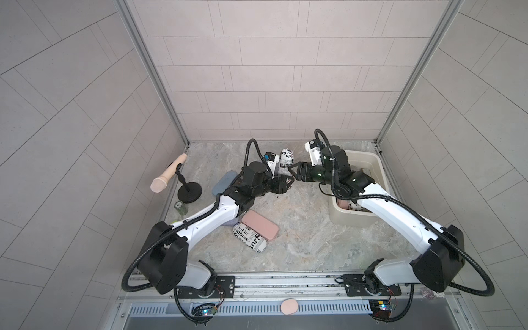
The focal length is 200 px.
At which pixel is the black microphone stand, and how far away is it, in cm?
(187, 193), 96.5 cm
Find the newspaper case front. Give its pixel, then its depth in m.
(257, 243), 0.813 m
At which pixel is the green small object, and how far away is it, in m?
(181, 207), 0.873 m
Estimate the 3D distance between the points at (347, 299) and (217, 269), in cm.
48.9
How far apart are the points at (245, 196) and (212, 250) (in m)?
0.375
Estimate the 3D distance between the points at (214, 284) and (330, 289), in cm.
41.9
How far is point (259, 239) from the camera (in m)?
0.821
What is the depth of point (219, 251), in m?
0.823
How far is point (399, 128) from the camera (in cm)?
106.7
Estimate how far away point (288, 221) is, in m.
0.909
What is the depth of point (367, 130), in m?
1.212
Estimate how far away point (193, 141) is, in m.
1.239
